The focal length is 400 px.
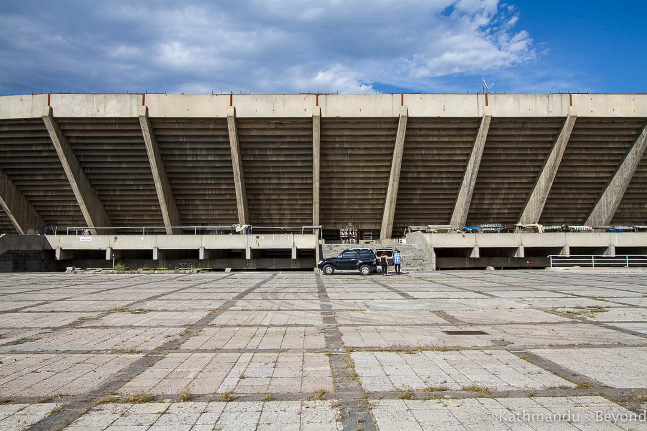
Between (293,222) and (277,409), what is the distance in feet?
90.6

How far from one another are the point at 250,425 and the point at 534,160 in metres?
28.7

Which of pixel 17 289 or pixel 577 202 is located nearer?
pixel 17 289

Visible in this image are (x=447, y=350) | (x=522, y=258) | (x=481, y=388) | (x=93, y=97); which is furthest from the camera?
(x=522, y=258)

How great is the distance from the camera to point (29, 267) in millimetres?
26906

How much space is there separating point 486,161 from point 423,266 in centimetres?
893

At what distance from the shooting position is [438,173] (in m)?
28.1

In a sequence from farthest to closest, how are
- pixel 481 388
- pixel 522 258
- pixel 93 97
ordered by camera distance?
1. pixel 522 258
2. pixel 93 97
3. pixel 481 388

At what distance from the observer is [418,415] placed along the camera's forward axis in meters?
3.88

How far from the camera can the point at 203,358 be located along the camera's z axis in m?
5.89

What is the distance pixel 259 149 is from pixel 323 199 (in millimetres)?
6156

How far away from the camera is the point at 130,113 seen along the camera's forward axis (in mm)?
24562

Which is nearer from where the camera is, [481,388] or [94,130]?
[481,388]

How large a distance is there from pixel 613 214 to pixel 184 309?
103 ft

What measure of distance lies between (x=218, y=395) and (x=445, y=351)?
140 inches

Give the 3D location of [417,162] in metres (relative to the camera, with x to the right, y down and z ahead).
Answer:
(6.57, -3.69, 27.53)

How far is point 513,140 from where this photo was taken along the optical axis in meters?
26.5

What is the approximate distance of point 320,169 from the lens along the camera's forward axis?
27.8 m

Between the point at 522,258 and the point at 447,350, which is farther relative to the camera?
the point at 522,258

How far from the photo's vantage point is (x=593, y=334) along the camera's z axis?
283 inches

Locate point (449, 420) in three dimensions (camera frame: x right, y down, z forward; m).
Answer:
(1.19, 1.95, 3.76)

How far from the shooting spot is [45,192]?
28.3m

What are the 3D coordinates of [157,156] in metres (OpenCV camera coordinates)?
(-11.01, -3.92, 26.28)
